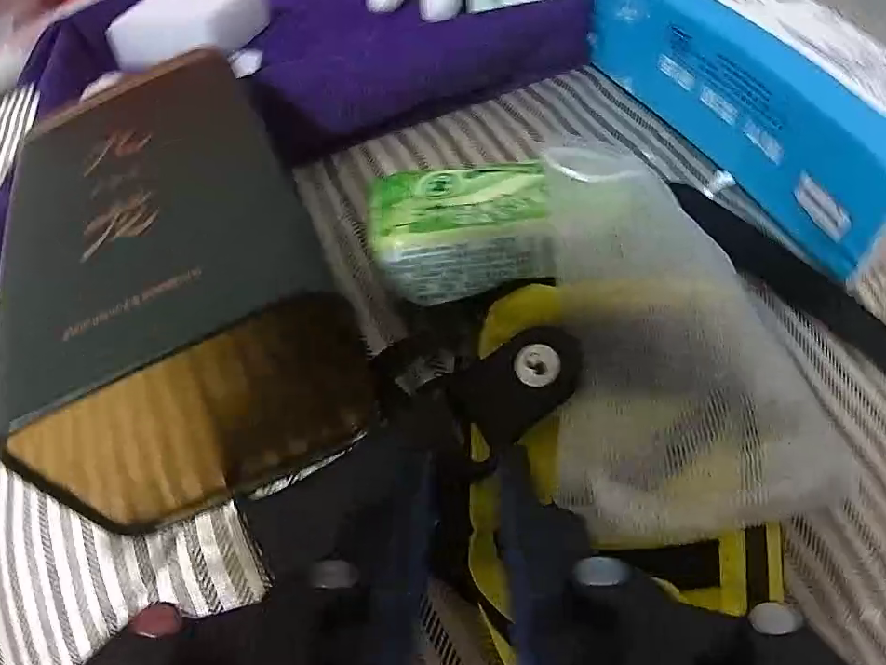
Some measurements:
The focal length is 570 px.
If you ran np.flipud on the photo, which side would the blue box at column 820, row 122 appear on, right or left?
right

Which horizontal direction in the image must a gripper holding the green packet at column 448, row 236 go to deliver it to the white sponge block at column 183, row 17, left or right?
left

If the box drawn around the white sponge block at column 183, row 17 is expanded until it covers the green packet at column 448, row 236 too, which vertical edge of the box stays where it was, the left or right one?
left

